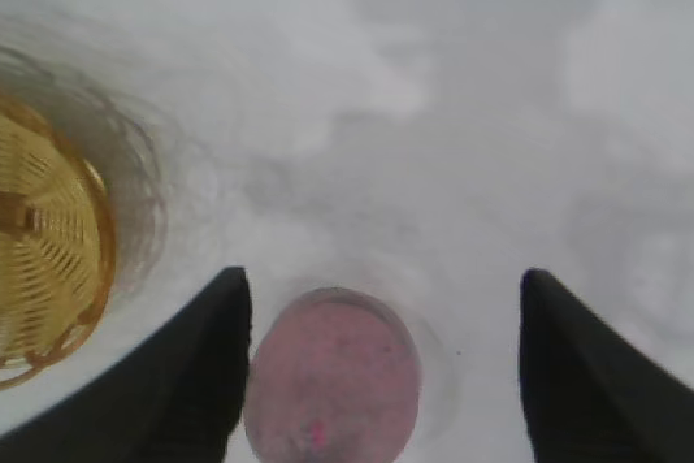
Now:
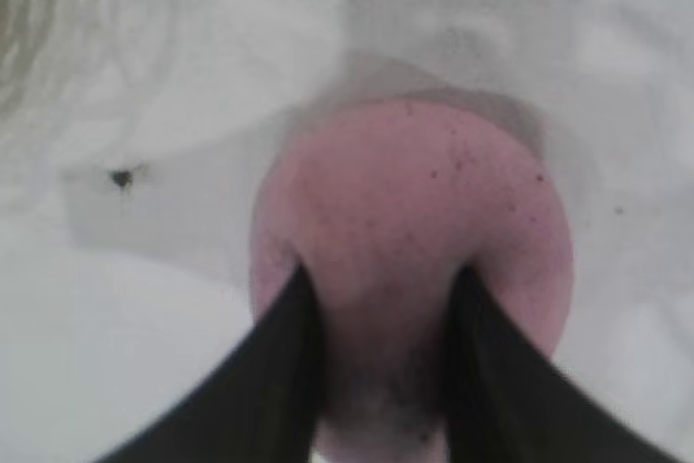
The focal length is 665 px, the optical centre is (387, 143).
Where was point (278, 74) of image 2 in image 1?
[275, 279]
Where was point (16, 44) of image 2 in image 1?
[143, 261]
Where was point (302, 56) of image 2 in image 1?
[287, 270]
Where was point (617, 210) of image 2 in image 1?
[458, 359]
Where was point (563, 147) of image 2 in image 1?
[425, 322]
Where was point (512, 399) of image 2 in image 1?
on the gripper
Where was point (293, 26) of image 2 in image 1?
[283, 254]
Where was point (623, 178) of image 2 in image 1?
[458, 340]
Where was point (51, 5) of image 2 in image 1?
[163, 242]
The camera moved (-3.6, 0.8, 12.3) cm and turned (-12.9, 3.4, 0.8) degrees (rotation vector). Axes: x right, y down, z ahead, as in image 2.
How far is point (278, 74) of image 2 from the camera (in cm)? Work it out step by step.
Same point in image 1: (275, 279)
Lens distortion: small
With the camera's turn undone = (275, 279) rotated by (12.9, -3.4, -0.8) degrees = (237, 130)
Disparity in y = 130 − 74 = 56 px
Pixels from centre = 130 − 143 = -13 px
Depth = (focal length × move down − pixels from centre × move ahead) / disparity = (665 × 0.8 − (-13) × 12.3) / 56 = (532 − (-159.9)) / 56 = 691.9 / 56 = 12.4 cm
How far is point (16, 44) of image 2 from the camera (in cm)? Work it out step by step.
Same point in image 1: (143, 261)
Lens distortion: small
With the camera's turn undone = (143, 261) rotated by (12.9, -3.4, -0.8) degrees = (102, 115)
Disparity in x = 102 − 16 = 86 px
Pixels from centre = 102 − 387 = -285 px
Depth = (focal length × move right − pixels from centre × move ahead) / disparity = (665 × (-3.6) − (-285) × 12.3) / 86 = (-2394 − (-3505.5)) / 86 = 1111.5 / 86 = 12.9 cm
